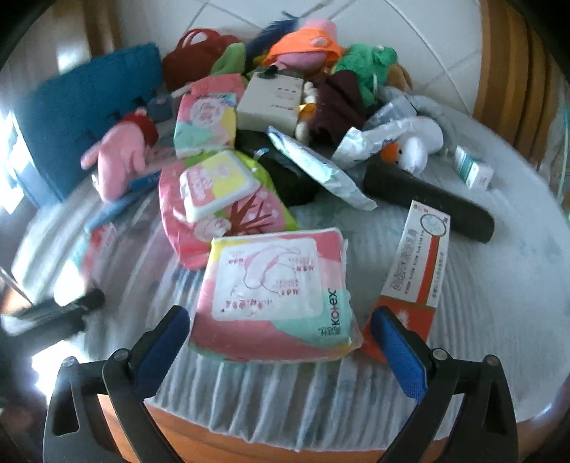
Work out whether the surface at (133, 125) or the surface at (309, 394) is the more distant one. the surface at (133, 125)
Does the surface at (108, 287) appear closer to the camera than the surface at (268, 321) in this picture? no
Q: distance between the surface at (381, 194) and the surface at (413, 123)? Roughly is fine. 12cm
I need to know which is nearer the camera, the surface at (381, 194) or the surface at (258, 129). the surface at (381, 194)
